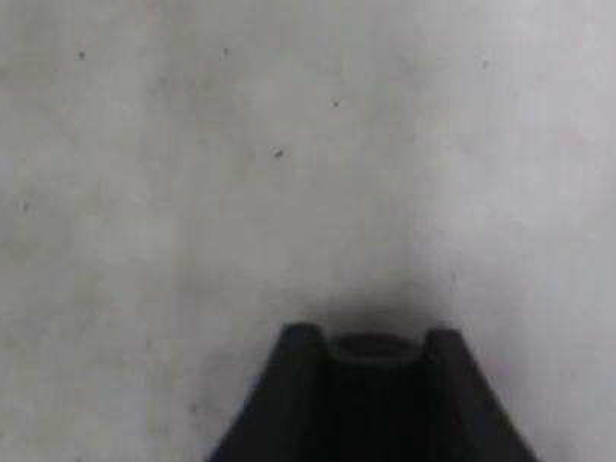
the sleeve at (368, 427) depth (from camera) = 11.1 centimeters.
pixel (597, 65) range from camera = 12.8 centimeters.
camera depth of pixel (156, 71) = 13.0 centimeters.
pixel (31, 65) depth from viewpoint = 13.0 centimeters.
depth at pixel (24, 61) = 13.0 centimeters.
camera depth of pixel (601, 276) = 13.3 centimeters.
